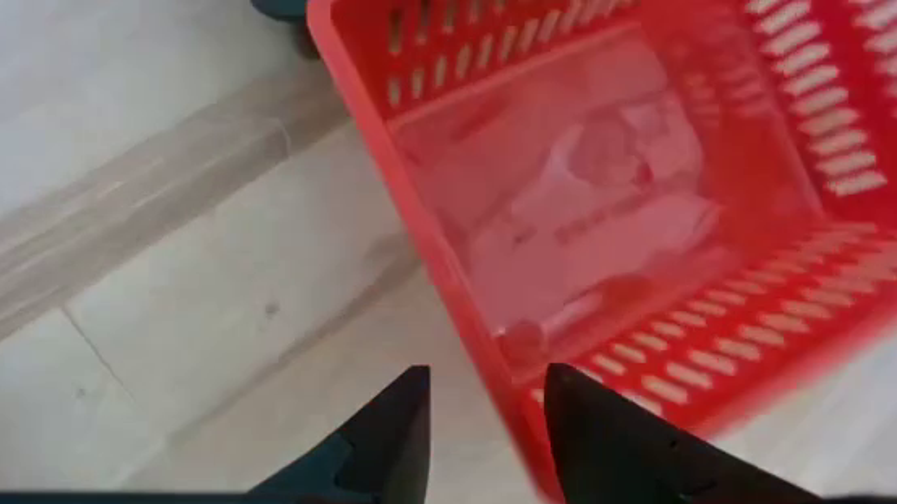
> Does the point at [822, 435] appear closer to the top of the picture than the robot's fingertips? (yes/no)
No
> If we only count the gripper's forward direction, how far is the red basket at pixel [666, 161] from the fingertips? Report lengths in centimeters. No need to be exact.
8
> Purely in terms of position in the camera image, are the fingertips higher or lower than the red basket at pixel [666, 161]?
Lower
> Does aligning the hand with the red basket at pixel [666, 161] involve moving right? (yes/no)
Yes
